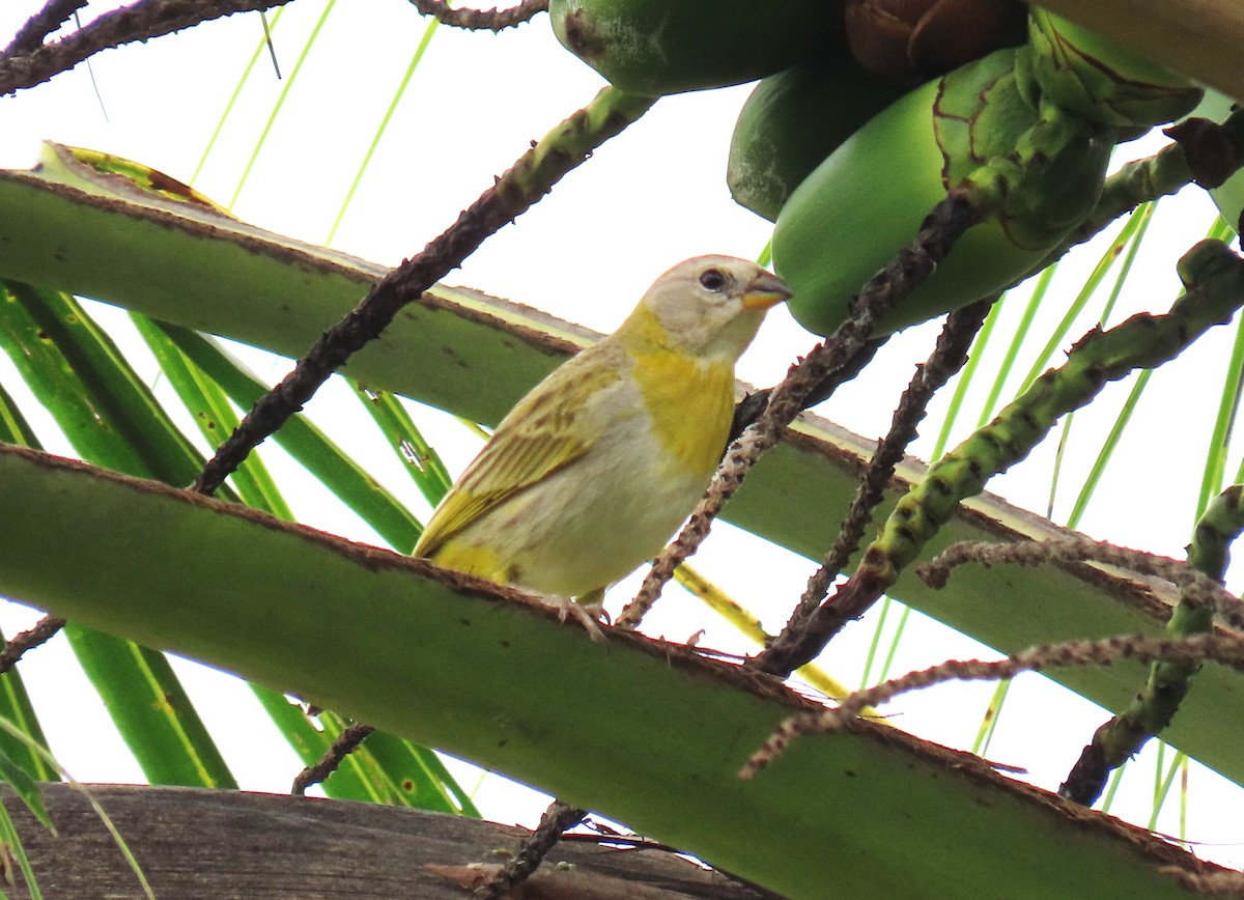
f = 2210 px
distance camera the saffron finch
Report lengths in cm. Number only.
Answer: 54.5
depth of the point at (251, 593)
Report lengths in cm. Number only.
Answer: 32.0
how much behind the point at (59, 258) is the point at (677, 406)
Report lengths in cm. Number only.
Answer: 15.6
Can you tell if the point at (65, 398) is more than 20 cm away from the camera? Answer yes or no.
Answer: Yes
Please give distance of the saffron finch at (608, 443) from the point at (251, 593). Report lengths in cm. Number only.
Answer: 23.1
